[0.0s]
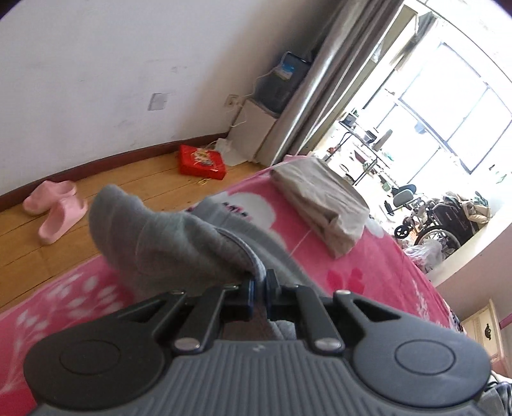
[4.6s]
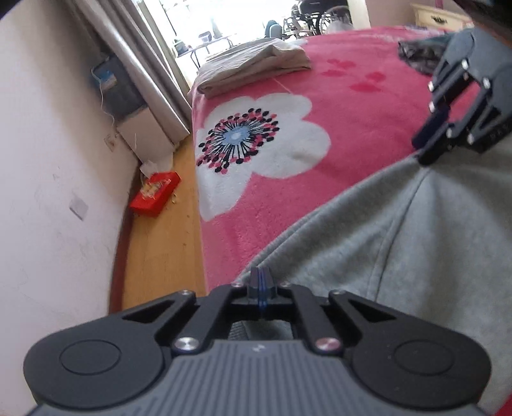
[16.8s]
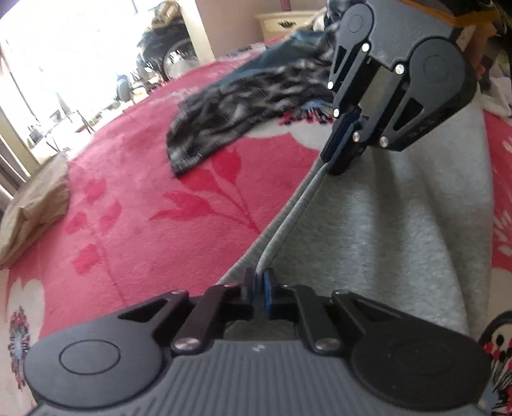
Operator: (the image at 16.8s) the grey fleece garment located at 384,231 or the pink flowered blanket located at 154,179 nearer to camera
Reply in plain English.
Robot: The grey fleece garment.
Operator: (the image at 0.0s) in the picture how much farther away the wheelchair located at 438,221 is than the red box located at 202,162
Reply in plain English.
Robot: I'd say 472mm.
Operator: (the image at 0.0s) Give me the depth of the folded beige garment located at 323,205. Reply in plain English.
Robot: I'd say 460mm.
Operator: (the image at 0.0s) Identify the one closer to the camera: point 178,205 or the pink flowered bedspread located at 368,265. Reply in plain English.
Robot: The nearer one is the pink flowered bedspread located at 368,265.
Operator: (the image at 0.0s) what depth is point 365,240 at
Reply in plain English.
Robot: Roughly 572mm from the viewpoint.
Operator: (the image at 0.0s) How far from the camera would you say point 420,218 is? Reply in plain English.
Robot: 1885mm, roughly.
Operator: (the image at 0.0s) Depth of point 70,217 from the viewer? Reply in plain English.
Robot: It's about 660mm away.
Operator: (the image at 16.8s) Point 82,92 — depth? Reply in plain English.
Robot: I'd say 1905mm.
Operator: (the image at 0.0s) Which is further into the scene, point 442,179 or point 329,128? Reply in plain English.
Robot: It would be point 442,179.
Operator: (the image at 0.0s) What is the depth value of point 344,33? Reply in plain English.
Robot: It's 1020mm away.
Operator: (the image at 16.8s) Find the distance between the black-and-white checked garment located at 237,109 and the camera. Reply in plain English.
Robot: It's about 342mm away.
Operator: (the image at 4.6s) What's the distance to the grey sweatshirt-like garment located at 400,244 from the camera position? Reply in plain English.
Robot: I'd estimate 150mm.
